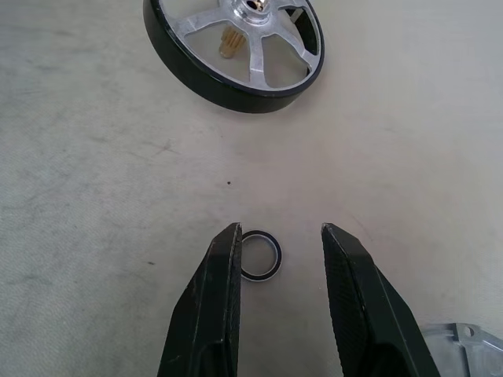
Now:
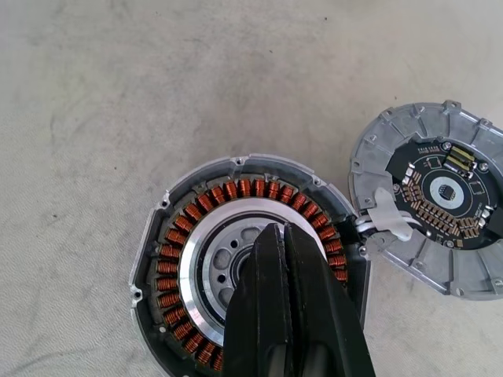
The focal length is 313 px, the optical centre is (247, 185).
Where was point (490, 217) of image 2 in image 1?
out of view
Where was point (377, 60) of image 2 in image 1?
[336, 211]
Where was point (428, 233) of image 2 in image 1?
out of view
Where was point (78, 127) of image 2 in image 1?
out of view
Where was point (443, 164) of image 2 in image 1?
out of view
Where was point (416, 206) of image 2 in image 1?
out of view
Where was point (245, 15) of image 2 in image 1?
[119, 192]
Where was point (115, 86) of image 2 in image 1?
out of view
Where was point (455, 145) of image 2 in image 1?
out of view
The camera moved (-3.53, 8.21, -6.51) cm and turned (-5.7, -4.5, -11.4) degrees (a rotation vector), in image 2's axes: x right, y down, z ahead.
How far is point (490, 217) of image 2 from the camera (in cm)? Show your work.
Match in image 1: out of view, so can't triangulate
Depth by eye ≈ 13.1 cm
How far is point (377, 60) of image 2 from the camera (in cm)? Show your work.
Match in image 1: (336, 211)
Lens distortion: small
Corrected for the turn = (336, 211) rotated by (5.7, 4.5, 11.4) degrees = (358, 200)
Disparity in y = 200 - 60 = 140 px
Pixels from centre = 200 - 185 = 15 px
Depth = (focal length × move down - pixels from centre × move ahead) / disparity = (313 × 8.21 - 15 × (-6.51)) / 140 = (2569.73 - (-97.65)) / 140 = 2667.38 / 140 = 19.1 cm
